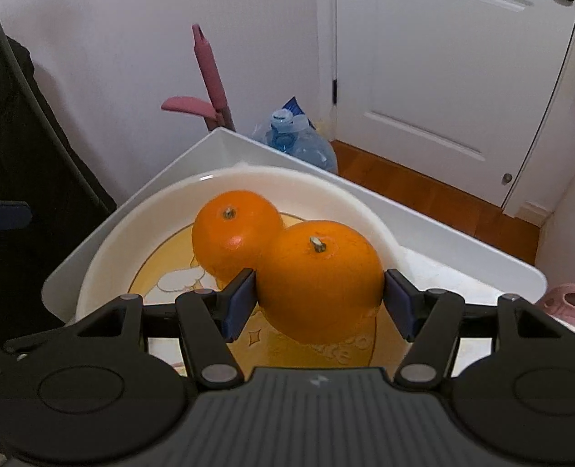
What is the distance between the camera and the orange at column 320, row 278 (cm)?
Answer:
I'd say 12.2 centimeters.
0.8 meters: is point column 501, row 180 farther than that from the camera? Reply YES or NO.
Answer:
YES.
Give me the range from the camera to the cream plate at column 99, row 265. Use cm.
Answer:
Roughly 20.0 centimeters.
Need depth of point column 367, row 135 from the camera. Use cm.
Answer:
Around 129.8 centimeters.
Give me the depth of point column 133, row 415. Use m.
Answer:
0.047 meters.
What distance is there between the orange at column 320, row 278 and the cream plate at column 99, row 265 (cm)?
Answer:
Somewhere around 15.8 centimeters.
